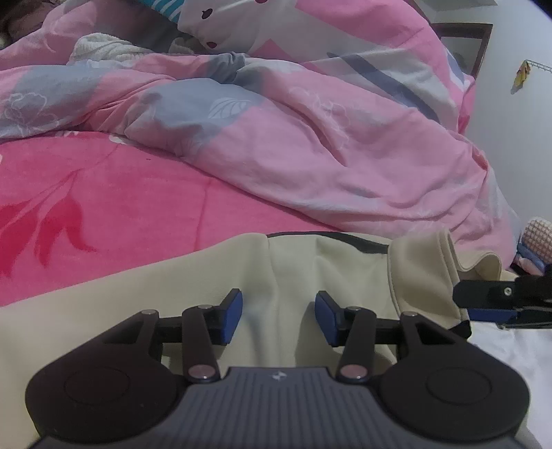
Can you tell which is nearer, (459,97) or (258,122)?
(258,122)

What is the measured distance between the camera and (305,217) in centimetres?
27.5

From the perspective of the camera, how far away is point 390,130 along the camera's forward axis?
1.141 ft

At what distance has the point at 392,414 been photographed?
45 mm

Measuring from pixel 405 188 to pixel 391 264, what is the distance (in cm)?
16.7

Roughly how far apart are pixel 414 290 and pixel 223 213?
0.182 m

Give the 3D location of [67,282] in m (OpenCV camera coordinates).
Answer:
(-0.130, 0.029, 0.118)

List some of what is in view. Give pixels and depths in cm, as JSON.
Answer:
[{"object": "pink bed sheet", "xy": [121, 193], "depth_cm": 20.4}, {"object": "cream garment", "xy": [173, 293], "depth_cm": 12.9}]

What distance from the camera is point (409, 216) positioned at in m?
0.304

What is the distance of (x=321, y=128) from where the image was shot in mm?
337

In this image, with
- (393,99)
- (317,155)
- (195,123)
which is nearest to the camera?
(195,123)

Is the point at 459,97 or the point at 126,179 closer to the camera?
the point at 126,179

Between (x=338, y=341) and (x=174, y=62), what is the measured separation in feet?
1.521

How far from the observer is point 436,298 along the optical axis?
17.9cm

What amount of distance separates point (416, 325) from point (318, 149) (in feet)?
0.934

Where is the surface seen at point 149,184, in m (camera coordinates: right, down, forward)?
(-0.127, -0.051, 0.231)

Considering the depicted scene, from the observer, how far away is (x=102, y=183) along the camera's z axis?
20.5 cm

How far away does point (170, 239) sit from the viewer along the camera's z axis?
0.604 ft
